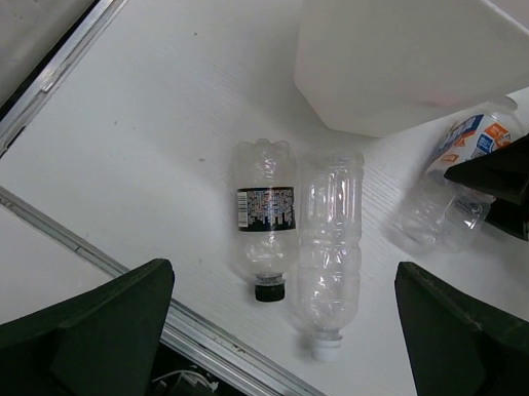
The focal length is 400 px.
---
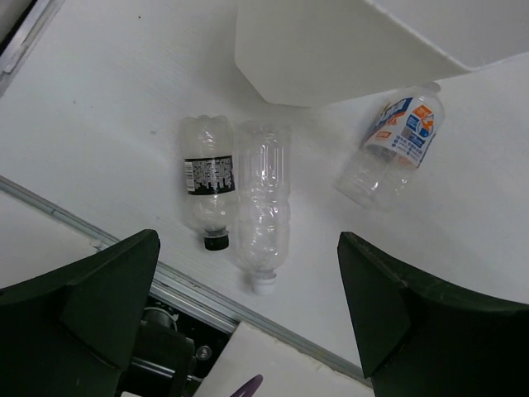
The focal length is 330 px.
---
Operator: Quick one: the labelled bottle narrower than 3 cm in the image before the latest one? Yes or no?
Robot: No
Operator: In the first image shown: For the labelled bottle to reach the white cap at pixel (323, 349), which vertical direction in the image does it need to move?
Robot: Down
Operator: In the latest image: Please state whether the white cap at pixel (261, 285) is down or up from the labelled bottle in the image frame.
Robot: Down
